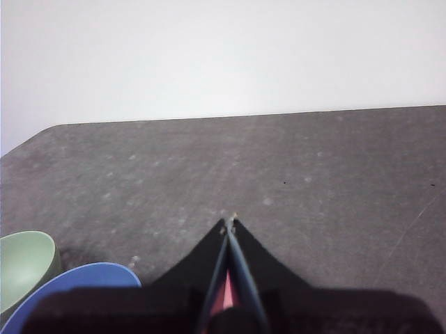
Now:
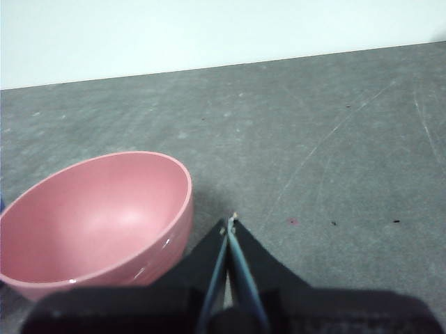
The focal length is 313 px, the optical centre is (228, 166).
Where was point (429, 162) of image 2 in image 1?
out of view
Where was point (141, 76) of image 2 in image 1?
[220, 119]
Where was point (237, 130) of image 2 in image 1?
[320, 201]
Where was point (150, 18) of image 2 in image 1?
[233, 69]
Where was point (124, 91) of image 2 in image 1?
[206, 137]
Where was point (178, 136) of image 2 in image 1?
[263, 202]
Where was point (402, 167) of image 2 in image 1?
out of view
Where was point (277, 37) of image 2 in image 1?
[355, 89]
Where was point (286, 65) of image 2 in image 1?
[363, 117]
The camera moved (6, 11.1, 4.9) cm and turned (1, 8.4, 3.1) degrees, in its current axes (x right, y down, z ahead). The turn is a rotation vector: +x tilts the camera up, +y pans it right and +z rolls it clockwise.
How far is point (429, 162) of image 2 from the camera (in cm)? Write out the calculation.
Same point in image 1: out of view, so can't triangulate
Depth by eye ≈ 33.7 cm
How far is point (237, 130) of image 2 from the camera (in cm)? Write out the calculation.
Same point in image 1: (320, 201)
Lens distortion: small
Without the rotation = (320, 201) rotated by (-1, -8.4, -3.1) degrees = (274, 202)
Parallax in y = 202 - 130 = 72 px
Pixels from centre = 202 - 166 = 36 px
Depth = (focal length · move down - pixels from centre · move ahead) / parallax = (313 · 11.1 - 36 · 4.9) / 72 = (3474.3 - 176.4) / 72 = 3297.9 / 72 = 45.8 cm
